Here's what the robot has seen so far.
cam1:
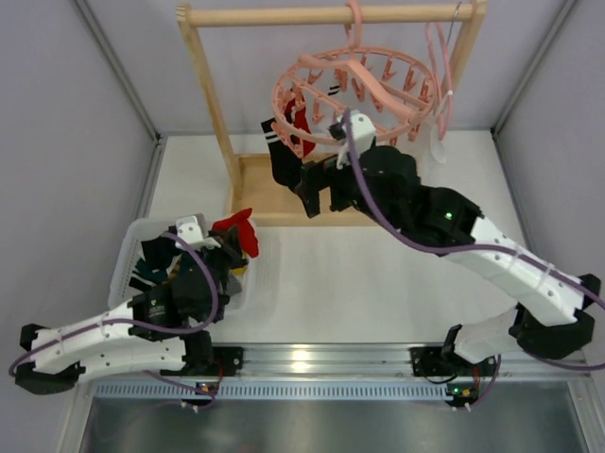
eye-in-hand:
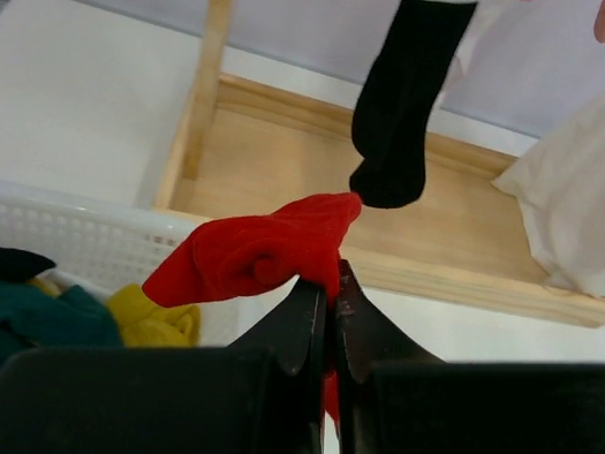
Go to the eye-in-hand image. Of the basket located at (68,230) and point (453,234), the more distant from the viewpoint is point (453,234).
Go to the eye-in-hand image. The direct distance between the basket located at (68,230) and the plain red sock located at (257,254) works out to 28.9 centimetres.
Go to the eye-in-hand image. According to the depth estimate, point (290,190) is 55.3 centimetres from the camera.
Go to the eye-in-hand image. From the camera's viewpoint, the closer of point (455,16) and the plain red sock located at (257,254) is the plain red sock located at (257,254).
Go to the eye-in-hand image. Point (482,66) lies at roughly 70.9 centimetres from the camera.
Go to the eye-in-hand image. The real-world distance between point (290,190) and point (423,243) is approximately 18.0 centimetres.
